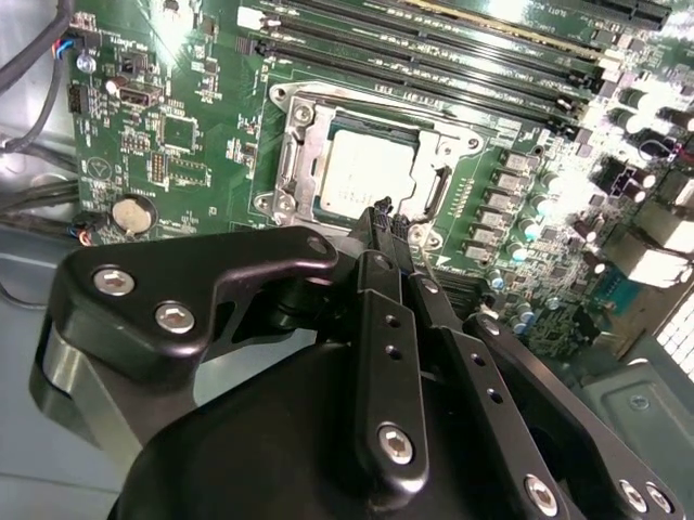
depth from camera for the cpu cover at [292, 163]
Report lengths in centimetres. Just the number.
20.6
What is the direct line distance between the cpu cover at [292, 163] and point [46, 268], in centimetres? Just the number.
15.4
Am I right that point [425, 315] is closer to the camera than point [259, 465], or not?
no
Hey, which is nearer the camera, point [654, 258] or point [46, 268]?
point [654, 258]
Distance, point [425, 315] to point [537, 480], in centimetres? Just the number.
5.0
